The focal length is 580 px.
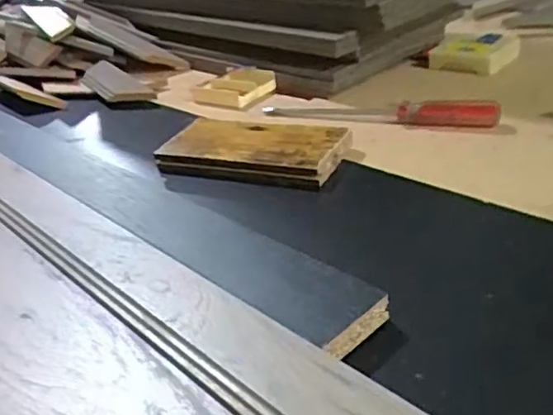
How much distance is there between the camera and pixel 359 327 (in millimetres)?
284

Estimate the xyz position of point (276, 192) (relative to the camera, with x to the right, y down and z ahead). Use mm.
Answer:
(0, -11, 436)

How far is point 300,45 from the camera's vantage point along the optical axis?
1.944 ft

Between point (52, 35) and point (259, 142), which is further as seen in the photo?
point (52, 35)

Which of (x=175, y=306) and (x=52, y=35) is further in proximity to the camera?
(x=52, y=35)

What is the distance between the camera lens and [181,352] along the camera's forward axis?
0.920 ft

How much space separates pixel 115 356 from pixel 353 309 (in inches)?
4.78

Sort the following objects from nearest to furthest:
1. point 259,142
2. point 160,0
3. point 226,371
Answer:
point 226,371 → point 259,142 → point 160,0

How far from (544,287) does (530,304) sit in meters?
0.014

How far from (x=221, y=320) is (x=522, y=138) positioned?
12.37 inches

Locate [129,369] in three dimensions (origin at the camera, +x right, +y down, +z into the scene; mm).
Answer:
(-72, 79, 283)

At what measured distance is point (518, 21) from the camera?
0.698 metres

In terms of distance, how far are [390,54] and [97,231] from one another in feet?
1.296

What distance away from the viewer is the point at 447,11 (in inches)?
24.53

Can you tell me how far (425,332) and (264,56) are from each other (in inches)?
16.43

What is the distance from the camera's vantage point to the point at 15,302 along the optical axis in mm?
345

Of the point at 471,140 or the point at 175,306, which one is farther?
the point at 471,140

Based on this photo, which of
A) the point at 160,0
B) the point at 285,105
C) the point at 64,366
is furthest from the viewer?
the point at 160,0

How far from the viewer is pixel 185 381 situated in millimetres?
269

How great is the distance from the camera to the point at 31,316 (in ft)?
1.083

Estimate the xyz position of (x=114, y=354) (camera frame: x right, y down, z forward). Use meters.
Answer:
(-0.082, 0.074, 0.293)

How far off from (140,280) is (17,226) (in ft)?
0.470

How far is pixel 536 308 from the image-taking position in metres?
0.302
